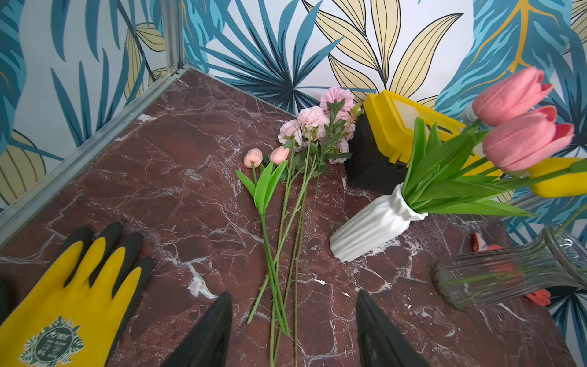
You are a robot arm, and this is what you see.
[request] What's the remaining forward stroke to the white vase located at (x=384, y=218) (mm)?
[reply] 180 mm.
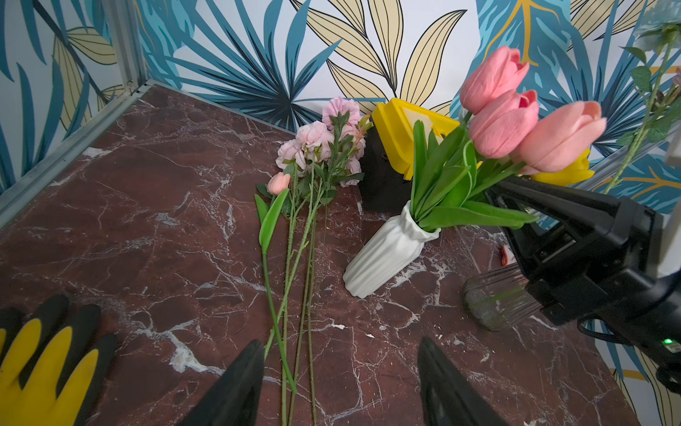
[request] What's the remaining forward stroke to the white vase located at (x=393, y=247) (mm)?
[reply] 192 mm.
